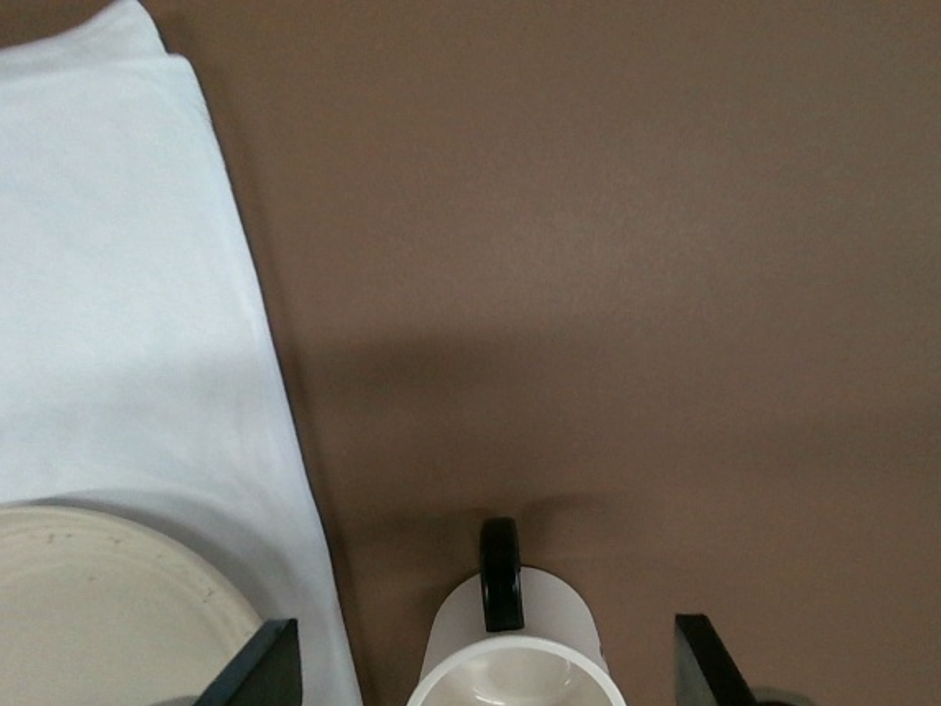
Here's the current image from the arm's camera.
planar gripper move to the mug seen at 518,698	right 0.6cm, down 12.0cm
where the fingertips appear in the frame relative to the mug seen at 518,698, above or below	above
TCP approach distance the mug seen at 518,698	16.0cm
